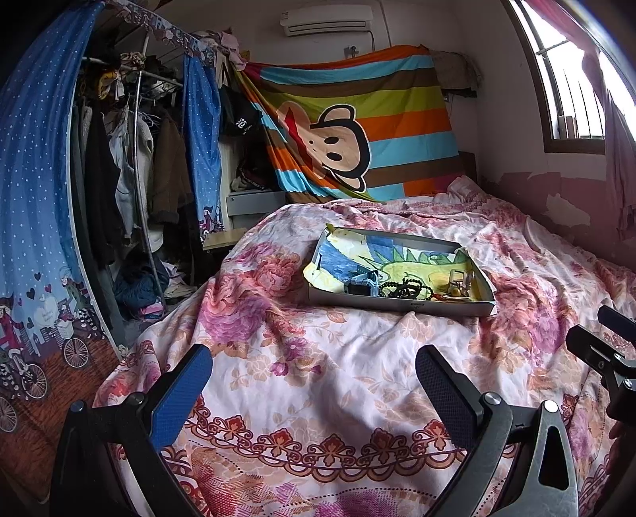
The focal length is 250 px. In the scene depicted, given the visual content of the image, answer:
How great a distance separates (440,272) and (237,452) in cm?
50.2

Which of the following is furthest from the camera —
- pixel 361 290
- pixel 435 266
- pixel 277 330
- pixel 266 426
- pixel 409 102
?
pixel 409 102

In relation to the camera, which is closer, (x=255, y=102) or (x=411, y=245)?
(x=411, y=245)

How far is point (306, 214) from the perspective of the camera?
0.817 meters

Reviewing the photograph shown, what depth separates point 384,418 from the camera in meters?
0.196

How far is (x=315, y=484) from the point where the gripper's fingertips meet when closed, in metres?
0.137

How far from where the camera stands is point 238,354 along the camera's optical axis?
282mm

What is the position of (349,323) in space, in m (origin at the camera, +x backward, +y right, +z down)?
(-0.362, 0.053, 0.069)

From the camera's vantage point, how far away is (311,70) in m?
1.285

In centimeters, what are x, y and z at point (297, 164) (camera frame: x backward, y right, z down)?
(-142.9, -10.3, -71.2)

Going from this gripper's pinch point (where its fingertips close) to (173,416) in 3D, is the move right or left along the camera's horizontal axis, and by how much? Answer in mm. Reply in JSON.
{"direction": "left", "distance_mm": 51}

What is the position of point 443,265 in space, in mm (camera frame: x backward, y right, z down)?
(-508, 296, -27)

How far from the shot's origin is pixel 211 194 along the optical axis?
110.8 centimetres

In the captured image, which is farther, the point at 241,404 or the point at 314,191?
the point at 314,191

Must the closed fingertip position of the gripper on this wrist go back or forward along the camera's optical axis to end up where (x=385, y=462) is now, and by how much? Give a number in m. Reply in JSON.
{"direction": "forward", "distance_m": 0.022}

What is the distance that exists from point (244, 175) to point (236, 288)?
1.286 metres

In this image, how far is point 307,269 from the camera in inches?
16.77

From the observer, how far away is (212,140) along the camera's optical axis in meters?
1.035

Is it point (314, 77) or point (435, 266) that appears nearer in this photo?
point (435, 266)

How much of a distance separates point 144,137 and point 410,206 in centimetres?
148.3

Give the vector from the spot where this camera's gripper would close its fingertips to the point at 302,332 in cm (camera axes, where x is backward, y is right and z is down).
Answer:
(-20.3, -1.6, 4.2)

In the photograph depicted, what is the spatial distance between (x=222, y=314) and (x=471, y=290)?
1.584ft

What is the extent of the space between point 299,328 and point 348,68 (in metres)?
1.883

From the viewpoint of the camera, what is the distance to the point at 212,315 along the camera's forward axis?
38.6cm

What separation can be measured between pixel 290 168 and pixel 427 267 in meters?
1.128

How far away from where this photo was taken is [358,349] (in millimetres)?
313

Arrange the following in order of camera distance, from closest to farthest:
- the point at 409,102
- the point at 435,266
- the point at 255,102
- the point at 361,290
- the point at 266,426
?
the point at 266,426
the point at 361,290
the point at 435,266
the point at 255,102
the point at 409,102
